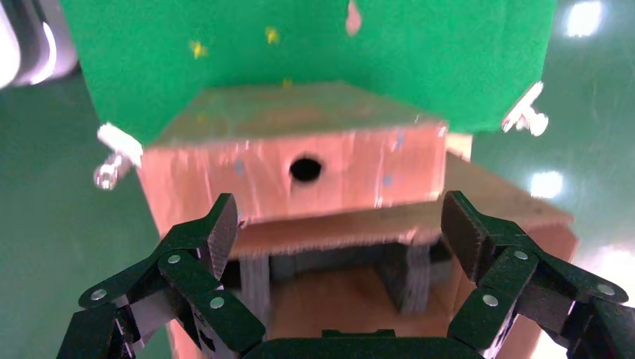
From where this photo was taken, how far away is the surface at [118, 22]?
37.4 centimeters
Is the separation between the surface at [228, 78] and the camera under 90 centimeters? Return a boolean.
true
Give me the range from the camera to the surface at [111, 113].
41.2 centimeters
Could you check if the surface at [107, 102] is closer to the camera than 52 centimeters? Return a boolean.
true
